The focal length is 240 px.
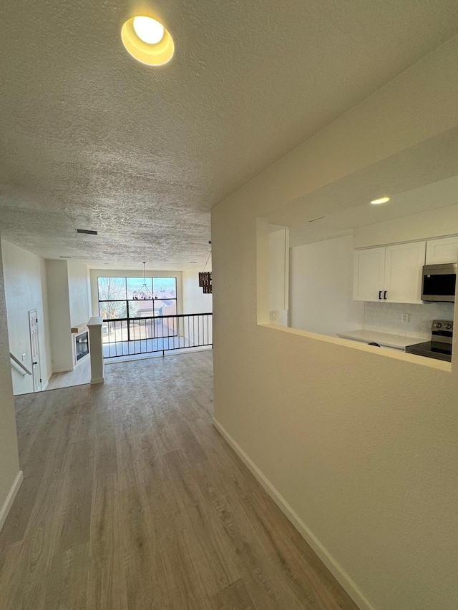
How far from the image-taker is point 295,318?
15.8 ft

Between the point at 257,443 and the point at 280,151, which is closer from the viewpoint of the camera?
the point at 280,151

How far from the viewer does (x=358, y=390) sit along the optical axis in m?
1.21

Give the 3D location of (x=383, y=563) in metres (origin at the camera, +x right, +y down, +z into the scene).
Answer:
(0.73, 1.23, 1.13)

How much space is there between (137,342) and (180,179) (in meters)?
8.45

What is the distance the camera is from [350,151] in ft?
3.84

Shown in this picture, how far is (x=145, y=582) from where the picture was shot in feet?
4.33

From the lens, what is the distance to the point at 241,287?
85.7 inches

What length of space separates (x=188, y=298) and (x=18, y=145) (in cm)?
920

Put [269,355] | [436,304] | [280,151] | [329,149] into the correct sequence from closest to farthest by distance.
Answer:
[329,149]
[280,151]
[269,355]
[436,304]

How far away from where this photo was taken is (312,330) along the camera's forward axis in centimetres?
448

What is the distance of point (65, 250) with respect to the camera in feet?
16.8

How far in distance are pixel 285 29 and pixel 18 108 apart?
1.23 m

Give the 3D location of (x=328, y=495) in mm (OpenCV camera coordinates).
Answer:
(584, 1114, 1396)

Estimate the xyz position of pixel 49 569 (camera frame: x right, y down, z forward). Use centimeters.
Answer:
(-105, 154, 138)

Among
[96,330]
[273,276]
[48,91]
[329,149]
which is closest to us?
[48,91]

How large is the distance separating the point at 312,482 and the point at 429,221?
9.86 feet

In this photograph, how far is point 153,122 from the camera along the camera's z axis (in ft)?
4.04

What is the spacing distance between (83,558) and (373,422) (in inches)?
73.8

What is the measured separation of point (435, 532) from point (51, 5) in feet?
7.36

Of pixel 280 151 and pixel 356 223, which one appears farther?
pixel 356 223

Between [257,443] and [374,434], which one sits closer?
[374,434]

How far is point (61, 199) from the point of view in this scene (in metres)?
2.29
